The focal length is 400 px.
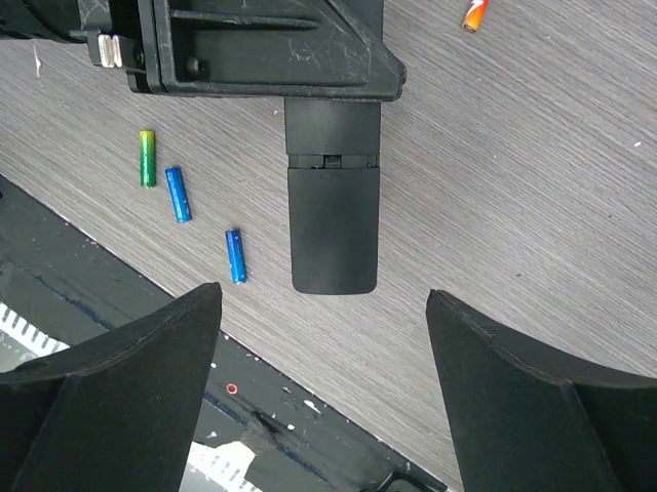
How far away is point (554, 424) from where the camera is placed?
2.58 inches

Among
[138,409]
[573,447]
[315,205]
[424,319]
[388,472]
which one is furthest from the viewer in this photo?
[388,472]

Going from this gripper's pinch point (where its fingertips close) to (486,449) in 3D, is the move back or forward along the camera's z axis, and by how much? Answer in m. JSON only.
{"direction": "back", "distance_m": 0.056}

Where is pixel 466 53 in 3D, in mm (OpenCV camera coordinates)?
(92, -130, 270)

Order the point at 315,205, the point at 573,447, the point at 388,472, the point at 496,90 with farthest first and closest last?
the point at 388,472
the point at 496,90
the point at 315,205
the point at 573,447

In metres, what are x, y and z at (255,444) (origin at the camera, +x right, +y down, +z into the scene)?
(-0.064, 0.170, 0.342)

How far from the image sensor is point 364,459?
337 millimetres

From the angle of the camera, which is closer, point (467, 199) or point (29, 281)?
point (467, 199)

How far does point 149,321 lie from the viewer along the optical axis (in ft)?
0.339

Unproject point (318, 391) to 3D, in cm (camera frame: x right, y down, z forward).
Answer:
(-0.9, 12.1, 33.2)

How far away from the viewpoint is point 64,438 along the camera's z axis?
0.063 meters

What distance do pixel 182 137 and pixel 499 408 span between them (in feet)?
0.966

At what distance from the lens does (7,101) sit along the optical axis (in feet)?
1.067

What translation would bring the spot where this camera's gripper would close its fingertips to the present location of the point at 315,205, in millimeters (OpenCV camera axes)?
(-3, -34, 15)

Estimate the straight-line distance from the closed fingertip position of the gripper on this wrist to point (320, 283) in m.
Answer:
0.025

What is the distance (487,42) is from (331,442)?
0.328m

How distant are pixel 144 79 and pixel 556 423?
0.153 metres

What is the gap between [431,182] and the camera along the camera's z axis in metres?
0.289

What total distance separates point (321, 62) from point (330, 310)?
211 mm

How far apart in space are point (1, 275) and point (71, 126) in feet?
0.496

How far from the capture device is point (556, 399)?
0.065 metres

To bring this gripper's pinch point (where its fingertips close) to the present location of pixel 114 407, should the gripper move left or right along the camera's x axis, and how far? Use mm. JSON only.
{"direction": "left", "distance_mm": 39}

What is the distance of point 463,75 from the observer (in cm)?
27.3

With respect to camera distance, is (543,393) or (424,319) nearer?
(543,393)

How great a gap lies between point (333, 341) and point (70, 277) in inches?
9.20

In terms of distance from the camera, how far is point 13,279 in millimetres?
352

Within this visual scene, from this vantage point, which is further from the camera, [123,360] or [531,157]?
[531,157]
